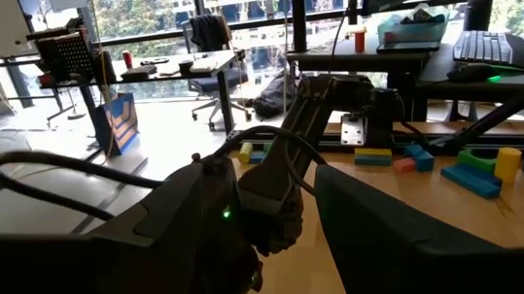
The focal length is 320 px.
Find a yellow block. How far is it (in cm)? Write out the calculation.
Location: (509, 155)
Opposite edges: (503, 181), (511, 147)
Apparent span = sqrt((511 - 503)^2 + (181 - 147)^2) = 35 px
Physical span: about 6.3 cm
Distance from the camera = focal length * physical span / apparent span = 320 * 6.3 / 35 = 57.6 cm
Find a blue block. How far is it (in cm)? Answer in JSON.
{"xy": [454, 173], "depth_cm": 59.4}
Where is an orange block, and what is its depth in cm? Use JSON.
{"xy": [404, 165], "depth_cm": 64.1}
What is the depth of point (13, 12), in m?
3.636
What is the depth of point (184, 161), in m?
2.703
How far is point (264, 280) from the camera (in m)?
0.457
